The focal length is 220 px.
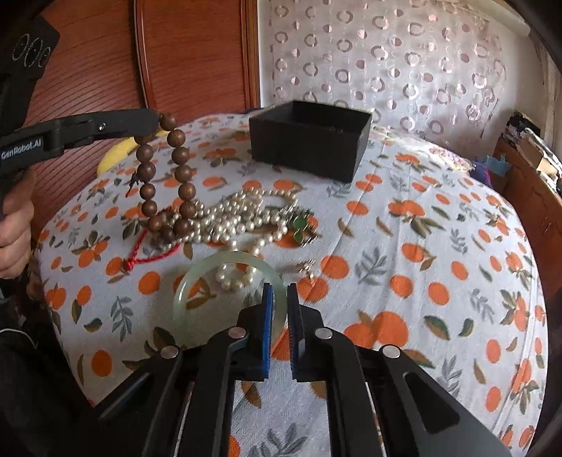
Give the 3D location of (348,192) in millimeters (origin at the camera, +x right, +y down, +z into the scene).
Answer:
(71, -38, 219)

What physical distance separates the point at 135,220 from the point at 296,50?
2284mm

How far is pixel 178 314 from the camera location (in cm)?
12.3

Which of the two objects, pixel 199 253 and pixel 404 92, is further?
pixel 404 92

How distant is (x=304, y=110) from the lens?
1.014ft

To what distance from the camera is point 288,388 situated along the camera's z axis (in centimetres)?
9.5

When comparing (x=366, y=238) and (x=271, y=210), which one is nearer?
(x=366, y=238)

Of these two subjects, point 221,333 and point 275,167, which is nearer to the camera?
point 221,333

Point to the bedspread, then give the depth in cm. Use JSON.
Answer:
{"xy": [440, 246], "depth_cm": 16.4}

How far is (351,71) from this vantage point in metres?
1.559

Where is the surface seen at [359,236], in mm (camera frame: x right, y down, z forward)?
(66, 6, 174)

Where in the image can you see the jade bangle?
(228, 281)

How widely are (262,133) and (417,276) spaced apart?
0.215 m

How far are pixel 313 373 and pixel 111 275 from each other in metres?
0.180

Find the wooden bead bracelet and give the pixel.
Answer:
[167, 178]

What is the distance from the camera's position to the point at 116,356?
97 mm

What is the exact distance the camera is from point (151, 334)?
11.4 centimetres

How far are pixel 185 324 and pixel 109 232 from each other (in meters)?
0.153

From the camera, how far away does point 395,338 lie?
11.1 centimetres

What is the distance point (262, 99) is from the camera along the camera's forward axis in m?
2.168
